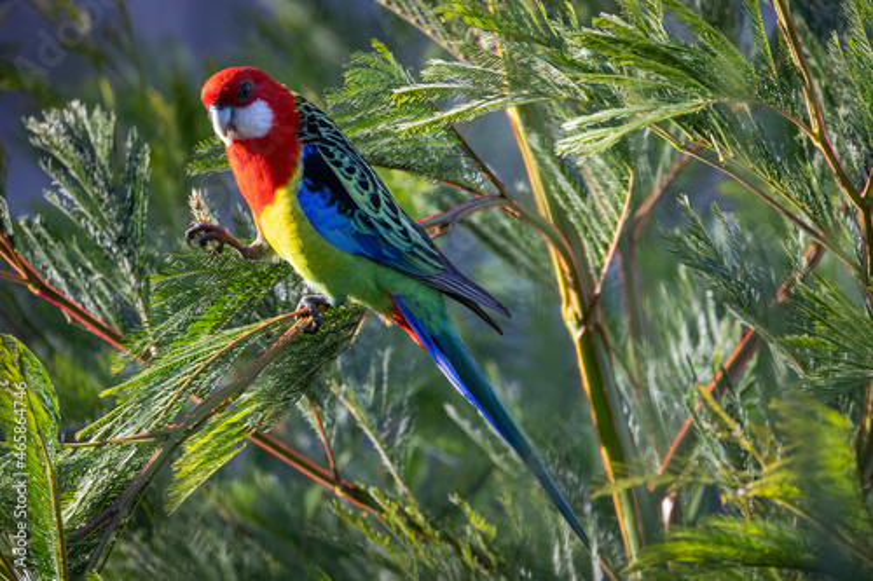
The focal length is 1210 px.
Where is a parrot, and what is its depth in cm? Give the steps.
Location: (350, 238)
Endpoints: (210, 81), (587, 545)
Size in pixels = √((587 − 210)² + (545 − 81)²) = 598 px
Physical size ≈ 28.5 cm
Depth = focal length × physical size / size in pixels = 1210 × 28.5 / 598 = 57.7 cm
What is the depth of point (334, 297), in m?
0.562
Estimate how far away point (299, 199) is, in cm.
56.7
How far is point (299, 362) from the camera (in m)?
0.528
